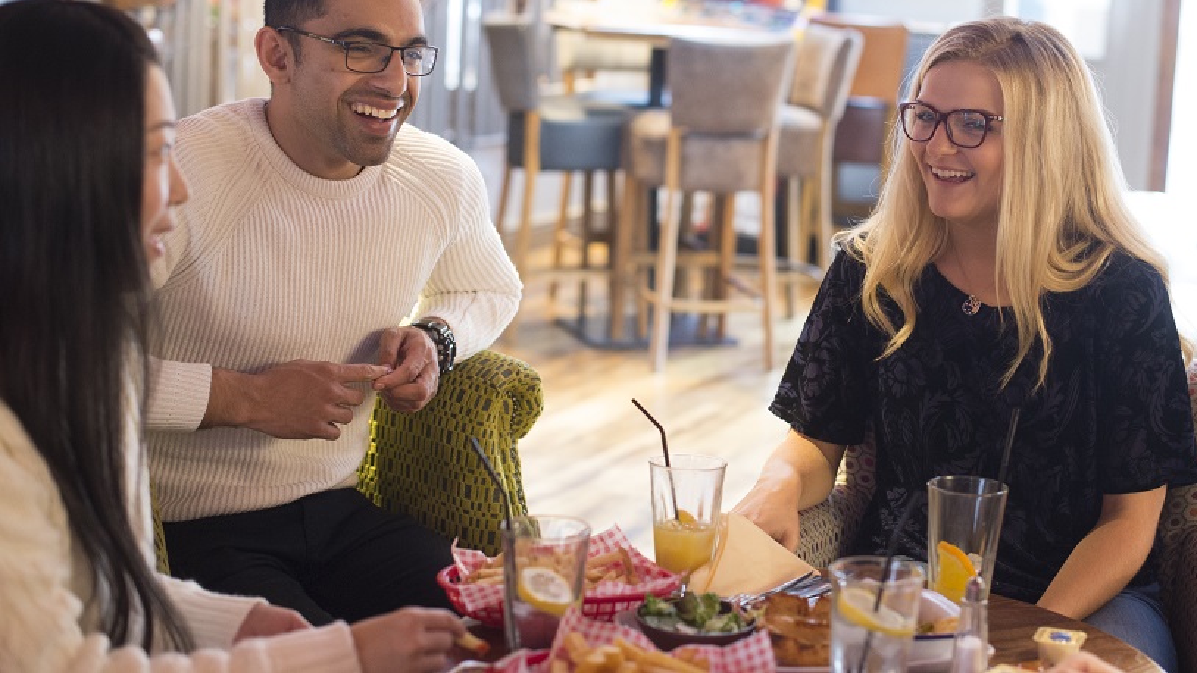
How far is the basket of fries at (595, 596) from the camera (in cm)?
147.4
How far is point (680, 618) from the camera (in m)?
1.39
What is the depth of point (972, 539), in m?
1.46
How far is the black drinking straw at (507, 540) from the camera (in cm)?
132.0
